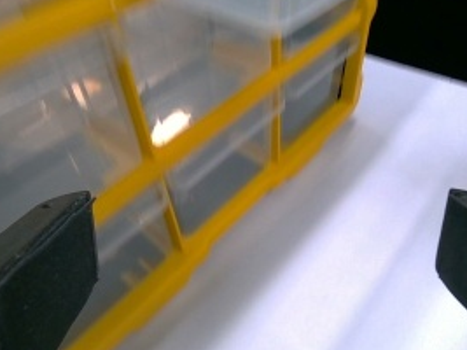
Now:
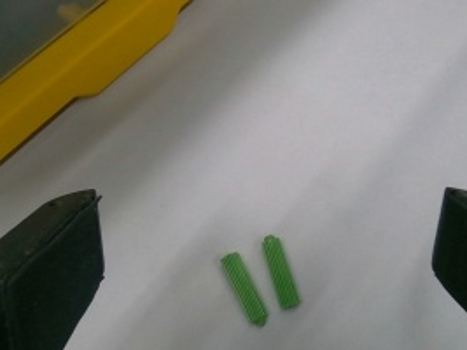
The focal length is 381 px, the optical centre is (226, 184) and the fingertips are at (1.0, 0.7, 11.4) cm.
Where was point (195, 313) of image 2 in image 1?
out of view
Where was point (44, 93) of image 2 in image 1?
[111, 334]
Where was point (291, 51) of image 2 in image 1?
[262, 297]
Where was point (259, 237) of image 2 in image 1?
out of view
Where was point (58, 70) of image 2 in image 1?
[120, 319]
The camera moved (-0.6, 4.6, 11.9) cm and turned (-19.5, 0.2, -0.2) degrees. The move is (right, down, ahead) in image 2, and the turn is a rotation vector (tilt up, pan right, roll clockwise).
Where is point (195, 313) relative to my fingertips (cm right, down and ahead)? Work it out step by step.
Match in image 1: out of view, so can't triangulate
Depth by eye ~ 13.1 cm
Right of the camera = (x - centre x) * depth / focal length = (195 - 226) * 13.1 / 381 = -1.1 cm
Down from the camera = (y - centre y) * depth / focal length = (313 - 184) * 13.1 / 381 = 4.4 cm
Offset = (right, down, depth) - fingertips = (-1.1, 4.4, 13.1) - (1.0, 0.7, 11.4) = (-2.1, 3.7, 1.7) cm
Between the fingers? no
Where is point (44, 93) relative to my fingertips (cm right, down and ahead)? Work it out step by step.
Match in image 1: (111, 334)
Lens distortion: small
With the camera's turn undone = (111, 334) rotated by (19.5, -0.2, 0.2) degrees = (117, 197)
Parallax in y = 197 - 93 = 104 px
Pixels from centre = 197 - 184 = 13 px
Depth = (focal length * move down - pixels from centre * move ahead) / parallax = (381 * 4.6 - 13 * 11.9) / 104 = (1752.6 - 154.7) / 104 = 1597.9 / 104 = 15.4 cm
Right of the camera = (x - centre x) * depth / focal length = (44 - 226) * 15.4 / 381 = -7.4 cm
Down from the camera = (y - centre y) * depth / focal length = (93 - 184) * 15.4 / 381 = -3.7 cm
Offset = (right, down, depth) - fingertips = (-7.4, -3.7, 15.4) - (1.0, 0.7, 11.4) = (-8.4, -4.4, 4.0) cm
Between the fingers? no
